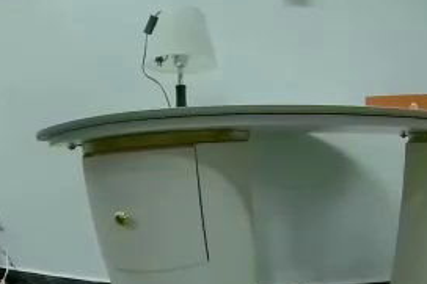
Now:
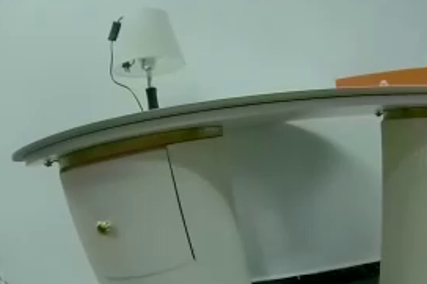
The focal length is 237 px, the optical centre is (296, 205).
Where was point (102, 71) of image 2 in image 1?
[134, 63]
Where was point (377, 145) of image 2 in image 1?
[400, 166]
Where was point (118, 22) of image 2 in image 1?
[155, 16]
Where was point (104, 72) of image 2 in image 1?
[135, 65]
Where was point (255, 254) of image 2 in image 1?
[265, 262]
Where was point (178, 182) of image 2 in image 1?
[201, 182]
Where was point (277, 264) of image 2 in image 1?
[285, 274]
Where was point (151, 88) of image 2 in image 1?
[181, 85]
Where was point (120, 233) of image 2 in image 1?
[137, 225]
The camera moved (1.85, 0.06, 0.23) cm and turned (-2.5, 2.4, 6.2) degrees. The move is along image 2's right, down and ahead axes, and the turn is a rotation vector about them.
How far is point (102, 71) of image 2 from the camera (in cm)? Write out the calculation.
Match in image 1: (134, 63)
Lens distortion: too large to triangulate
Depth ~ 67.4 cm
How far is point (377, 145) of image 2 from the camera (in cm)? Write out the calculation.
Match in image 1: (400, 166)
Lens distortion: too large to triangulate
Depth ~ 89.1 cm
